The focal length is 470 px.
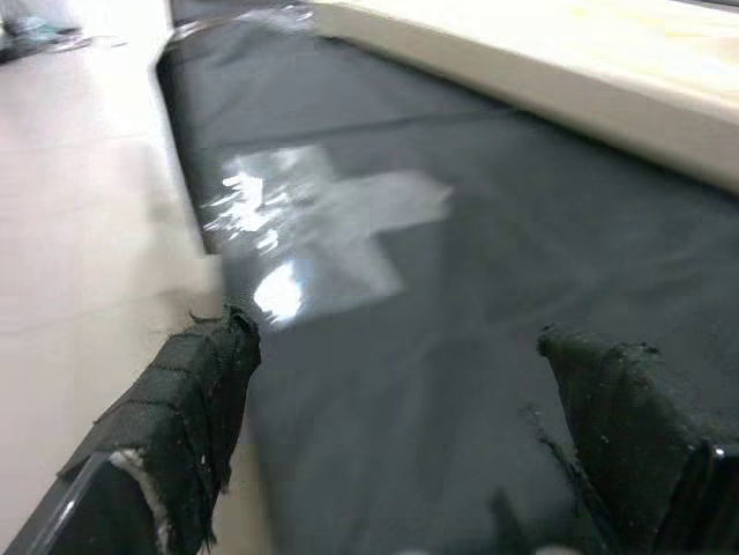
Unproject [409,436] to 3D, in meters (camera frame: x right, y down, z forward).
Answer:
(0.012, 0.051, 0.150)

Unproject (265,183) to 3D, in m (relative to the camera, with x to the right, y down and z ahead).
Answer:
(-0.056, -0.050, 0.244)

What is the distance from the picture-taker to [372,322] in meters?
0.187

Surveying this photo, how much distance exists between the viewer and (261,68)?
0.362 meters

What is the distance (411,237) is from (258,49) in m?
0.268

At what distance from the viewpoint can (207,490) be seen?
0.075 meters

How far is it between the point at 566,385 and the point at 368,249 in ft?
0.440

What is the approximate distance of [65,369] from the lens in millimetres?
873

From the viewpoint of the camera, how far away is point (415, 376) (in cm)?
16.7

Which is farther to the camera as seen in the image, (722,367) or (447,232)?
(447,232)

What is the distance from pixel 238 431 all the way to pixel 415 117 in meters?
0.258

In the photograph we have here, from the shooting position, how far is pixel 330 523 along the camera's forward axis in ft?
0.435

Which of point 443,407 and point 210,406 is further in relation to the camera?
point 443,407

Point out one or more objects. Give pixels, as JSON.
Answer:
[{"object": "clear plastic bag", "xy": [322, 226]}]

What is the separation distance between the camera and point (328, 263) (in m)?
0.212

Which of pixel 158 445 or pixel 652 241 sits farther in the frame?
pixel 652 241

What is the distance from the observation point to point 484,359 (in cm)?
17.0
